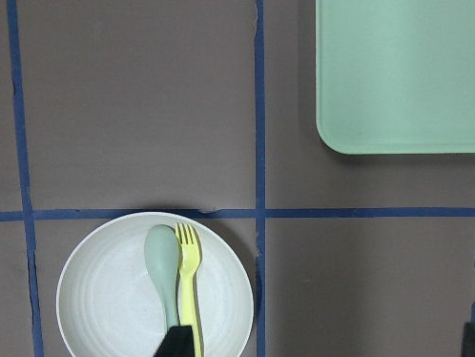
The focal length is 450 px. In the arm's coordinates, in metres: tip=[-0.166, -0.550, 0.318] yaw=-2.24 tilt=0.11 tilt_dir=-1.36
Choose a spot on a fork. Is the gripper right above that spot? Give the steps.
Fork: pixel (186, 233)
Going straight down, the gripper lands at: (291, 228)
Offset right in the image ≈ -0.108 m
Offset up in the image ≈ 0.000 m
Image right, in the arm's axes = (cos(yaw), sin(yaw)) = (cos(-2.24), sin(-2.24)) = (-0.620, -0.784)
Image up, in the arm's axes = (-sin(yaw), cos(yaw)) = (0.784, -0.620)
Move = offset right * image right + offset up * image up = -0.108 * (-0.620, -0.784) + 0.000 * (0.784, -0.620) = (0.067, 0.085) m
Target = tip + move = (-0.166, -0.550) + (0.067, 0.085) = (-0.099, -0.465) m
Length of the move = sqrt(0.067^2 + 0.085^2) = 0.108 m
Lined up (within 0.02 m)? 0.108 >= 0.02, so no
